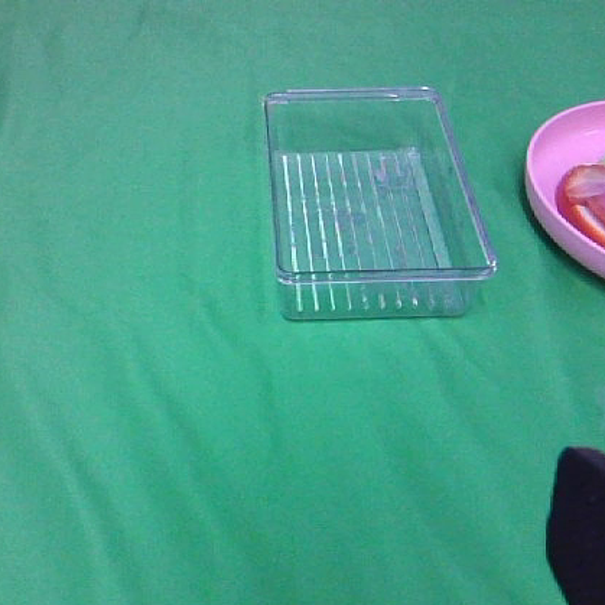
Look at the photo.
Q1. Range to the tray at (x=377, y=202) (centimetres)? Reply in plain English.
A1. 53 centimetres, roughly.

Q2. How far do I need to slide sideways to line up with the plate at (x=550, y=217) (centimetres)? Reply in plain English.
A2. About 20 centimetres right.

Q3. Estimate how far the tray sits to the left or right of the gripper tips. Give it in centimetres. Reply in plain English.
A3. Roughly 9 centimetres right.

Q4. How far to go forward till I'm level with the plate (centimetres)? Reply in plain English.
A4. That'd be 38 centimetres.

